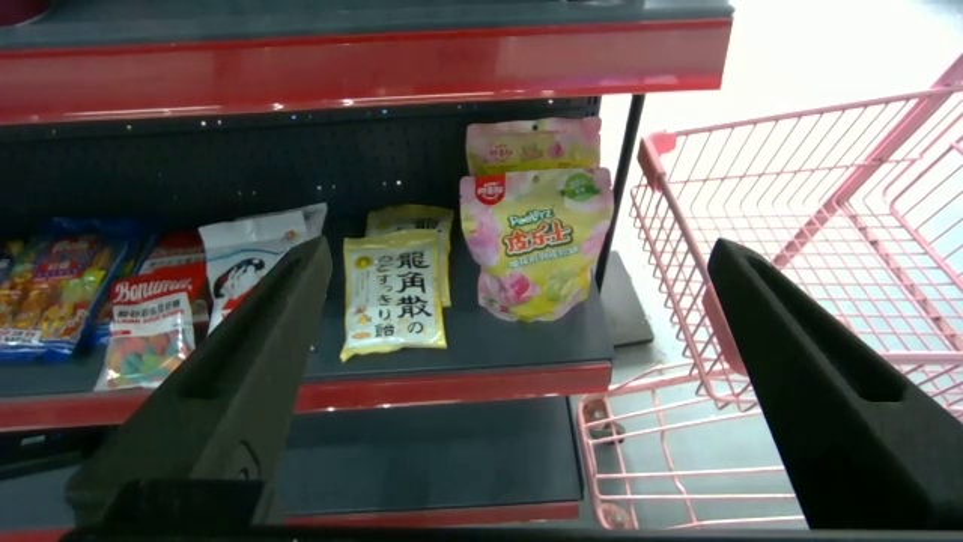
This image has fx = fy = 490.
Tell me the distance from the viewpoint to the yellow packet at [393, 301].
Roughly 25.1 inches
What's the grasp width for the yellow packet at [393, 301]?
Roughly 4.6 inches
